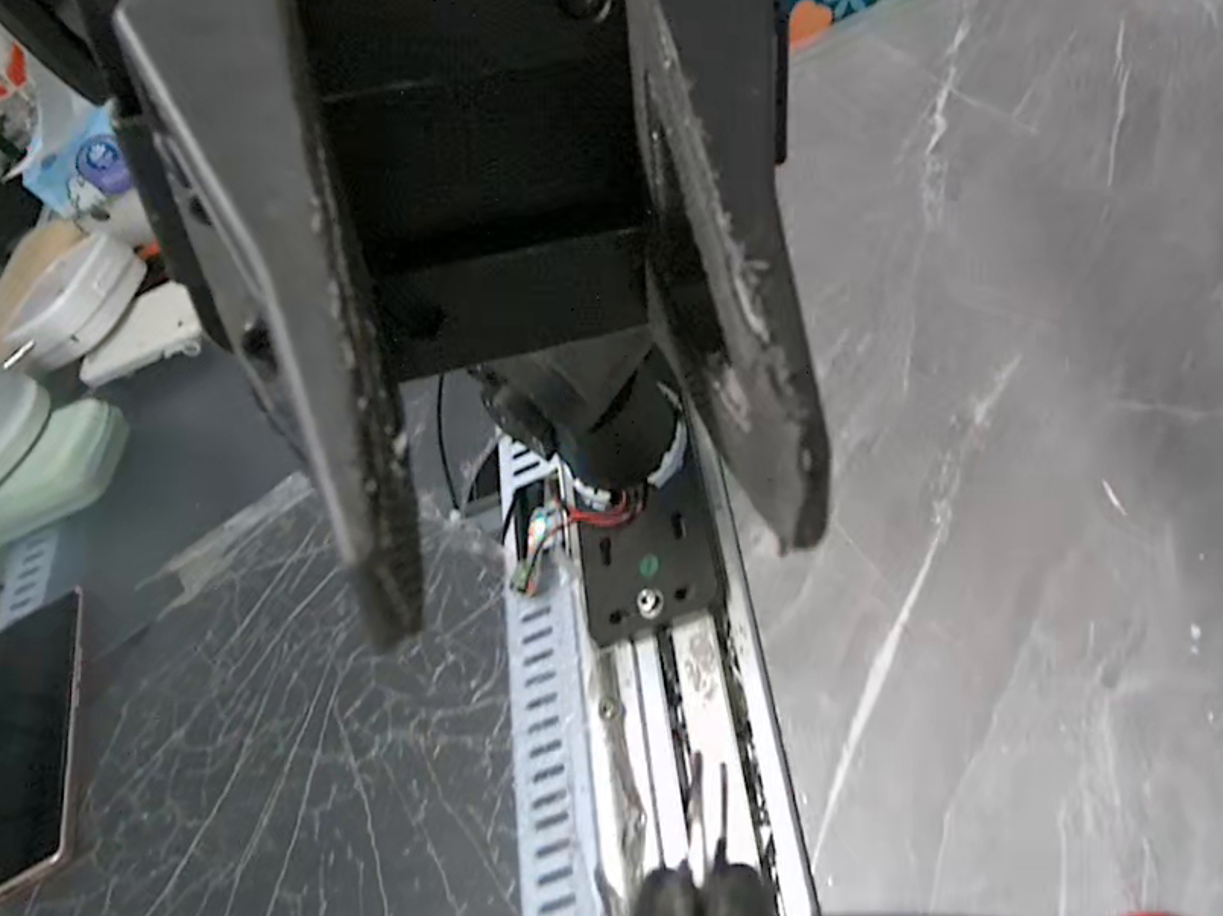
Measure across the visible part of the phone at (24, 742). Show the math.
True span ≈ 16.0 cm
Opposite edges: (11, 900), (35, 611)
Apparent span = √((35 - 11)² + (900 - 611)²) = 290 px
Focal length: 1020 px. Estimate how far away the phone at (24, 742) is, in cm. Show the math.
Distance = focal length · true span / apparent span = 1020 · 16.0 / 290 = 56.3 cm
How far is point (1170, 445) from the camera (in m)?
0.46
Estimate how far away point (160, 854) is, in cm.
52.6
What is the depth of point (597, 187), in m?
0.17
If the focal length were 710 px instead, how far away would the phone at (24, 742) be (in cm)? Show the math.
Distance = focal length · true span / apparent span = 710 · 16.0 / 290 = 39.2 cm
